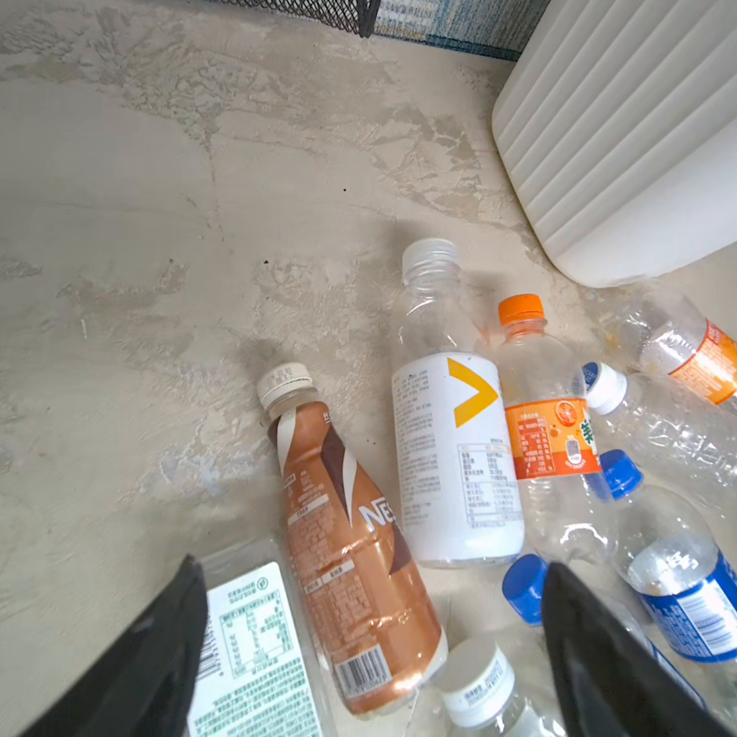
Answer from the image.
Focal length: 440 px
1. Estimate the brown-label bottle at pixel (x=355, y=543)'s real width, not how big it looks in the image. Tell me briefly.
Close to 2 inches.
